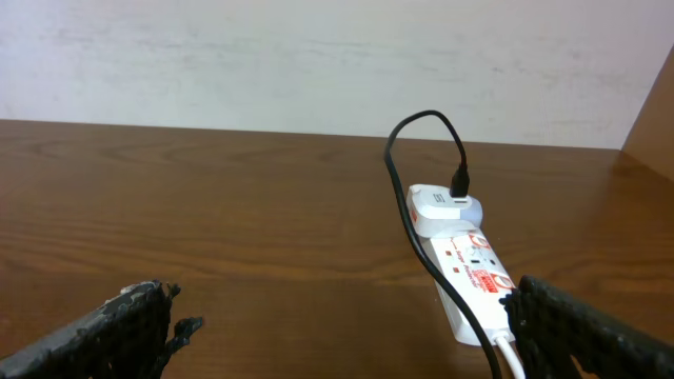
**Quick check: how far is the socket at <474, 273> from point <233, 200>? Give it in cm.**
28.3 centimetres

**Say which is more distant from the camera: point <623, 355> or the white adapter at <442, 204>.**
the white adapter at <442, 204>

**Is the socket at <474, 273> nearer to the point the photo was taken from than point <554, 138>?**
yes

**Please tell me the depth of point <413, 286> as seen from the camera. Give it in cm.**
31.5 centimetres

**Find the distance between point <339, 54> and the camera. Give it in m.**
0.550 metres

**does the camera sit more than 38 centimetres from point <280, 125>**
yes

